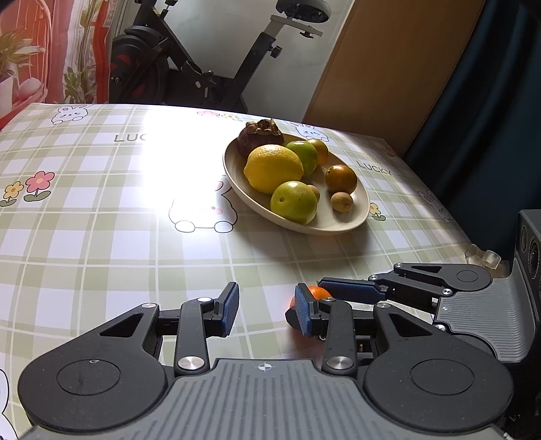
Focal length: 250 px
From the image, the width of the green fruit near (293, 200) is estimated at 4.4 cm.
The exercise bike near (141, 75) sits 86.4 cm from the camera.
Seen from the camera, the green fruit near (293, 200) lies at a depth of 22.8 cm.
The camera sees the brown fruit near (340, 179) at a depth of 29.7 cm.
